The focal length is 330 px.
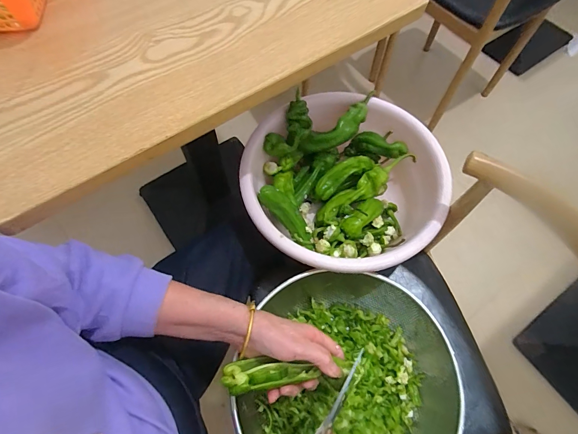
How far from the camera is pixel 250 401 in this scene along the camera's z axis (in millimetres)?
480

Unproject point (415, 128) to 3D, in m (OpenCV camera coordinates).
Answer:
(0.225, -0.156, 0.591)

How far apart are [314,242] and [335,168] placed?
14.2cm

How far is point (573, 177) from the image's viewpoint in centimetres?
141.7

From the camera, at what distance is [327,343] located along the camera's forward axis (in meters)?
0.39

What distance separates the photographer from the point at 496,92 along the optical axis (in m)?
1.27

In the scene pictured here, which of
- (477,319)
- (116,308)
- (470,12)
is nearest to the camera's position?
(116,308)

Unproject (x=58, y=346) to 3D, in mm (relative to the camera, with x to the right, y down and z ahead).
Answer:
(-192, 108, 277)

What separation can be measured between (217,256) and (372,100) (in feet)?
1.31

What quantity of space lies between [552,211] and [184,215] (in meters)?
0.50

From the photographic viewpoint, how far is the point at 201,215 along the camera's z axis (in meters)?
0.55

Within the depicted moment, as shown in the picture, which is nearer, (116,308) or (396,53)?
(116,308)

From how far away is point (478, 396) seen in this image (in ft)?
1.73

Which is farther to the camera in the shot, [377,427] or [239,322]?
[377,427]

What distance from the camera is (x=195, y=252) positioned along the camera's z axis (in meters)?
0.56

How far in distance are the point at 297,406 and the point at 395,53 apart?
4.651 ft

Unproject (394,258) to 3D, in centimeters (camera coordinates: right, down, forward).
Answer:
(15.4, 6.1, 48.3)

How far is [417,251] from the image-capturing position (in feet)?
1.58

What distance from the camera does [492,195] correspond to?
3.260 ft

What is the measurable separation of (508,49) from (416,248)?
1010 mm

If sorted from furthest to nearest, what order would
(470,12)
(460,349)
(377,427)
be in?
(470,12) → (460,349) → (377,427)

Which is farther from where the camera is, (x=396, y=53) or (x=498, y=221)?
(x=396, y=53)

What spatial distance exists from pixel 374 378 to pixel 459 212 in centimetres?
27.9
